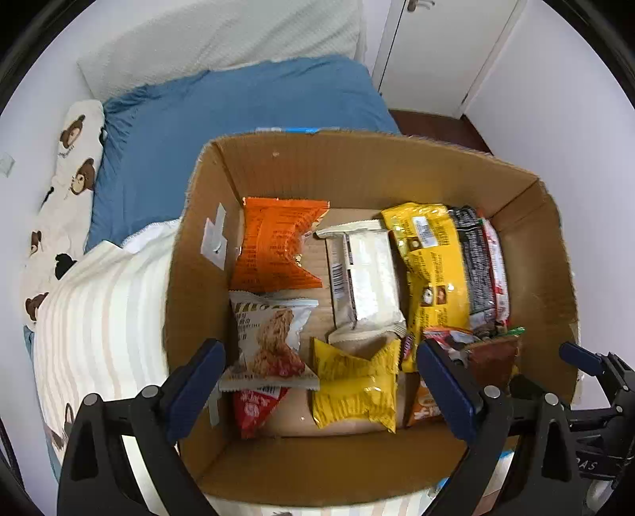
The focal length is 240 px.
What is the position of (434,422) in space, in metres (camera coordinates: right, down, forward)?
(0.118, 0.155, 0.191)

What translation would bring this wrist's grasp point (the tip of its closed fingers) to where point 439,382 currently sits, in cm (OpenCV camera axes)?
(4.8, 0.9, -5.1)

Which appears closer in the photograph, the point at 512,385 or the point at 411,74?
the point at 512,385

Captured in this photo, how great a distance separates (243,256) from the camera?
0.197 meters

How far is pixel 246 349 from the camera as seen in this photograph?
0.570 ft

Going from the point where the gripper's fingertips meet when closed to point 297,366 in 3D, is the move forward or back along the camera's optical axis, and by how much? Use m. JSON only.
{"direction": "forward", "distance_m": 0.046}

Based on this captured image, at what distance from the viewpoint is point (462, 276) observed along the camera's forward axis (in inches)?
7.94

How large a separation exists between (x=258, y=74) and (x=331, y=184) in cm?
105.9

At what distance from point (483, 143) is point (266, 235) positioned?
6.761 ft

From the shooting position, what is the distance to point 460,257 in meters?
0.205

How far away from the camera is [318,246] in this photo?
23.4cm

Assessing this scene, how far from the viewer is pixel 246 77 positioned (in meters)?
0.813

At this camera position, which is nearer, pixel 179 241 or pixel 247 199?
pixel 179 241

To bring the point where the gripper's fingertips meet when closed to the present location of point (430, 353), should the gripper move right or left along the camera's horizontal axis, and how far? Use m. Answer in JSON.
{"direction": "right", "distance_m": 0.047}

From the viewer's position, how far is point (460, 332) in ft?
0.612

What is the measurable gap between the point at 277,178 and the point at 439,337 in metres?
0.196

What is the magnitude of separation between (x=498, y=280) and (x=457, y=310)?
71 mm

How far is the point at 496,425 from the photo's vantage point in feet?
0.149

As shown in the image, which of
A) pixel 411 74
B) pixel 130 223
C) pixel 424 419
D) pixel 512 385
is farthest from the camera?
pixel 411 74

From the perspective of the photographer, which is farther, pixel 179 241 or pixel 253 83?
pixel 253 83

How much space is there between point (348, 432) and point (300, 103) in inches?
38.14

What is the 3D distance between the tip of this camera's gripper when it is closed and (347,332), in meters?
0.082

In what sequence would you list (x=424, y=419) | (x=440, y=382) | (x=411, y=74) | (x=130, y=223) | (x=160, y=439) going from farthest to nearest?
(x=411, y=74), (x=130, y=223), (x=424, y=419), (x=440, y=382), (x=160, y=439)

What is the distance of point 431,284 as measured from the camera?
0.642 feet

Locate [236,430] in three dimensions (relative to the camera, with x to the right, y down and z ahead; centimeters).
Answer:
(-7.9, 15.5, 18.7)

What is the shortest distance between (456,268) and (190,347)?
0.229 m

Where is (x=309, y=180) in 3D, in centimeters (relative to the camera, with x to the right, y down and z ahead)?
(-0.8, -7.9, 20.5)
